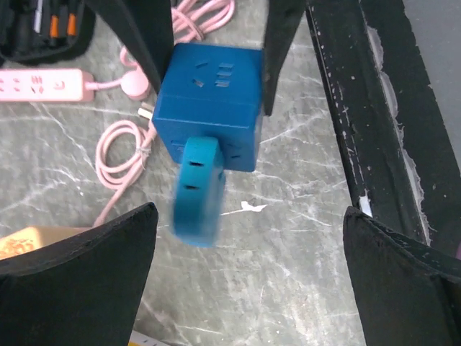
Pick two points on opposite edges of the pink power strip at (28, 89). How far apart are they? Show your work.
Actual size ~ 4.6 cm
Edges: (28, 69), (28, 101)
Size in pixels = 101 - 69 = 32 px
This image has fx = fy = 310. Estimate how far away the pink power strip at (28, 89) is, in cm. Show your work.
Depth = focal length * actual size / size in pixels = 310 * 4.6 / 32 = 44.6 cm
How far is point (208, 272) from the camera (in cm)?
39.1
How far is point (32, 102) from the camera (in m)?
0.479
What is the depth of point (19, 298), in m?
0.064
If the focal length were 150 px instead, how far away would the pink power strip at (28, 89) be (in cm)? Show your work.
Depth = focal length * actual size / size in pixels = 150 * 4.6 / 32 = 21.6 cm
